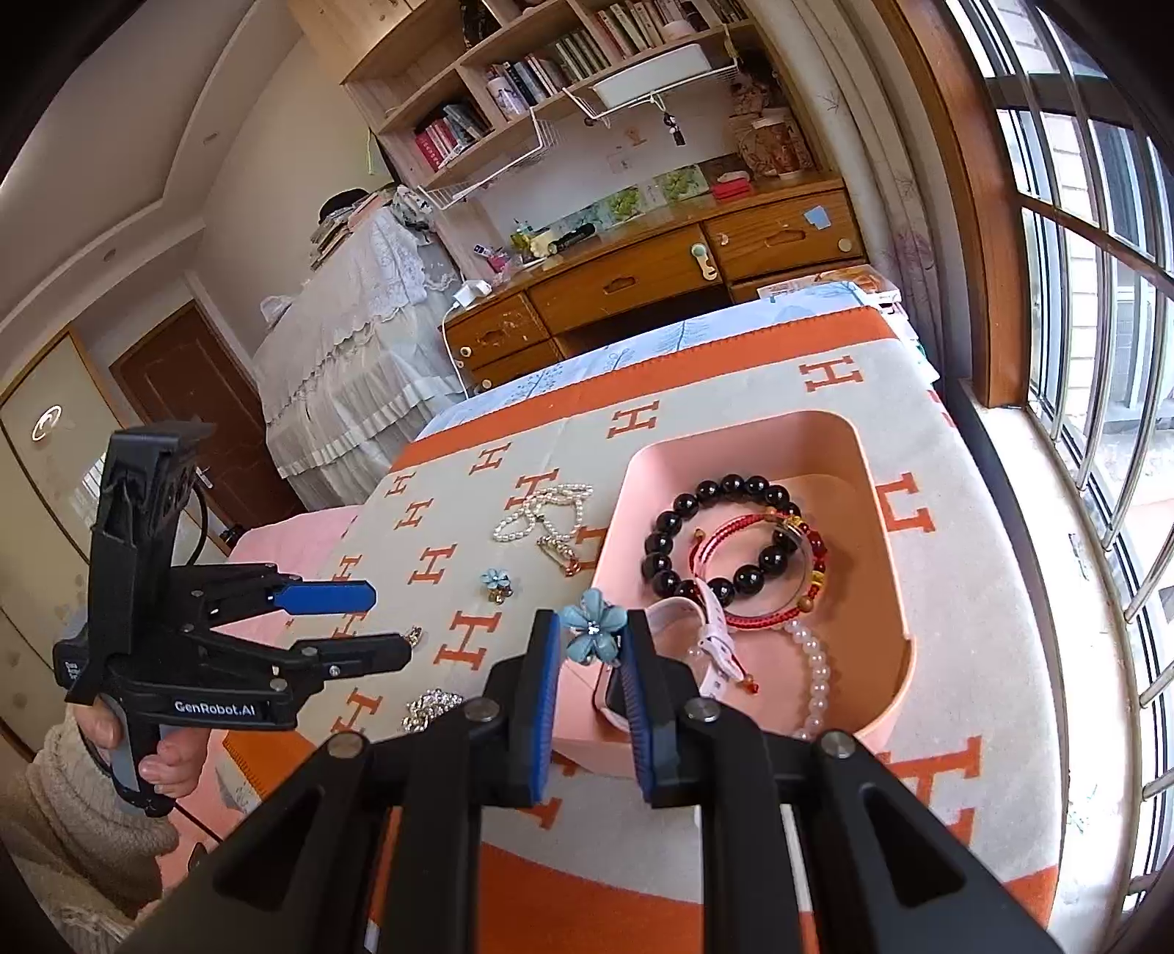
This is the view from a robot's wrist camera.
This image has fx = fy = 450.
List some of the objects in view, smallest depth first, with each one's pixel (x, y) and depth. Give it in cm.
pink plastic tray: [858, 617]; 16.6 cm
black bead bracelet: [657, 569]; 23.4 cm
pearl necklace: [573, 494]; 34.6 cm
wooden desk: [601, 290]; 101.9 cm
white wire basket: [443, 197]; 117.2 cm

